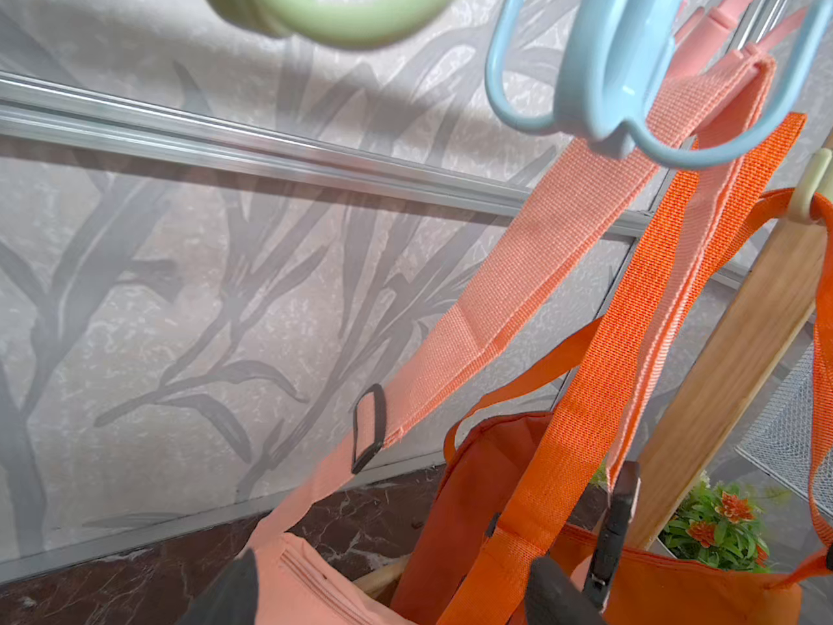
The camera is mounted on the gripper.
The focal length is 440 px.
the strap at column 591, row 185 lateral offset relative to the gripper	right 3.2 inches
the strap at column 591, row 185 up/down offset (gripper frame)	up 2.3 inches
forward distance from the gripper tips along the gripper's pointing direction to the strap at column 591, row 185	4.8 inches
